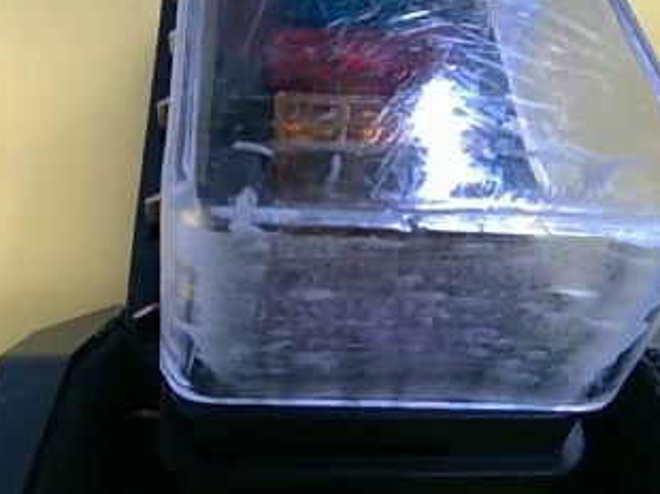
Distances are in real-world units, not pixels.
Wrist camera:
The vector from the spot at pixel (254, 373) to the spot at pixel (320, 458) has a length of 0.012 meters.
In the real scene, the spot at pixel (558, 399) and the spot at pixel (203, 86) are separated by 0.037 meters, point to point.
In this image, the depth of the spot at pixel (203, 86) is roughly 0.066 meters.
